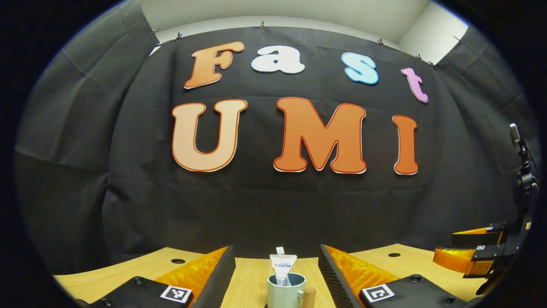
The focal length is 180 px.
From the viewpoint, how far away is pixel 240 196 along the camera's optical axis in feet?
2.073

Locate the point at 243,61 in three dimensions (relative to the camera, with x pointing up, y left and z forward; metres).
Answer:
(0.511, 0.141, 0.738)

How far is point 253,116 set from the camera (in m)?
0.680

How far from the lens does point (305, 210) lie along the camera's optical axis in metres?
0.637

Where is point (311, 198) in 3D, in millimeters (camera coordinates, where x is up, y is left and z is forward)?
(-192, -145, 645)

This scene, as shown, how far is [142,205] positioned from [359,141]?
966 millimetres

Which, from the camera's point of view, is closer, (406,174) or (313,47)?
(406,174)

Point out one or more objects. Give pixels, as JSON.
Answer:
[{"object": "white toothpaste tube", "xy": [282, 265]}, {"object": "wooden handle", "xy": [308, 301]}, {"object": "pale green cup", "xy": [284, 297]}]

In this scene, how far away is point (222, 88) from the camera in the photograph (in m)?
0.703

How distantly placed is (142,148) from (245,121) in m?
0.458

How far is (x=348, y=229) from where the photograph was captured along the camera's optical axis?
0.634 m

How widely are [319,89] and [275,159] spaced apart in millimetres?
403

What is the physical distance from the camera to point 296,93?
70.8cm

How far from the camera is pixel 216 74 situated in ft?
2.357

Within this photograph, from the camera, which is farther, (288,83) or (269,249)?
(288,83)

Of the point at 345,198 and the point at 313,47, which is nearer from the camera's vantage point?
the point at 345,198

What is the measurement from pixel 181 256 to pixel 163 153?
492 mm

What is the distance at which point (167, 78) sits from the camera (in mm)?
706
